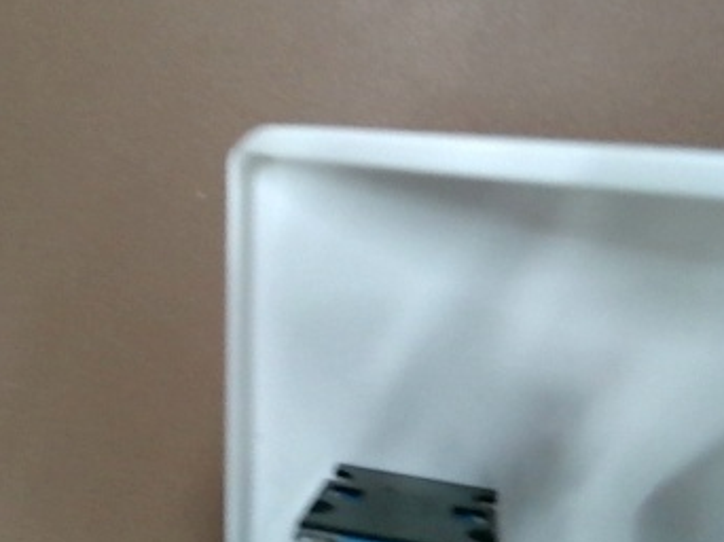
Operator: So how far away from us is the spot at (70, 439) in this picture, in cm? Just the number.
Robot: 25.8
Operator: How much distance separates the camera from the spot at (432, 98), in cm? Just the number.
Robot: 22.1
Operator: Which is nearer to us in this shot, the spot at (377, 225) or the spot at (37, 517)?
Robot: spot at (377, 225)
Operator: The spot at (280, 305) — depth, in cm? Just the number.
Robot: 23.1
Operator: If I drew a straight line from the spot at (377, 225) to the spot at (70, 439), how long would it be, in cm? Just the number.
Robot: 12.1
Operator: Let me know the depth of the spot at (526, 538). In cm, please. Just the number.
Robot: 22.7
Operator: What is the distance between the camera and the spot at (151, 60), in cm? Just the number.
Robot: 23.2
